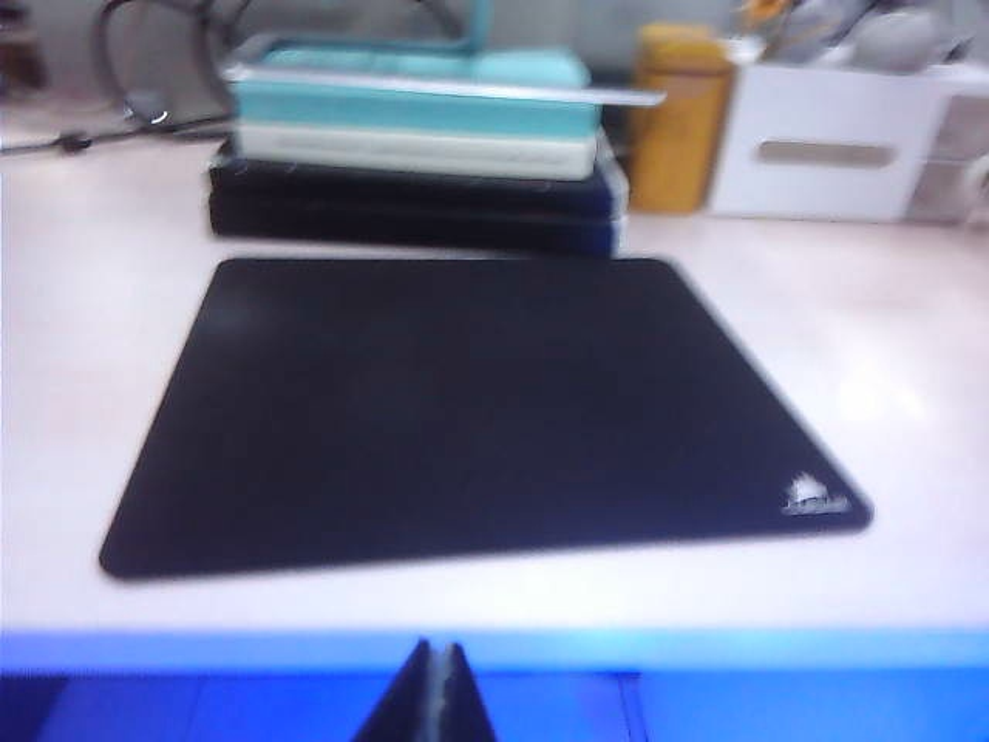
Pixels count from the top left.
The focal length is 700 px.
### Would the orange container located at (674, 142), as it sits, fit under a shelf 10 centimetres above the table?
No

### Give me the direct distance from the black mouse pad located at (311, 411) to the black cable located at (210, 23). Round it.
50 centimetres

